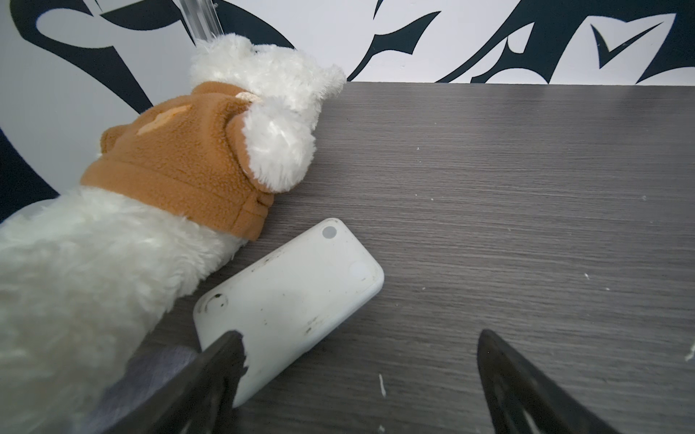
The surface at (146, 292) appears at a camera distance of 0.108 m.
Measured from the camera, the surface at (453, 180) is 0.242 m away.
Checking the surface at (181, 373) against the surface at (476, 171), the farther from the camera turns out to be the surface at (476, 171).
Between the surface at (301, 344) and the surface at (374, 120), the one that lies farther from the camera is the surface at (374, 120).
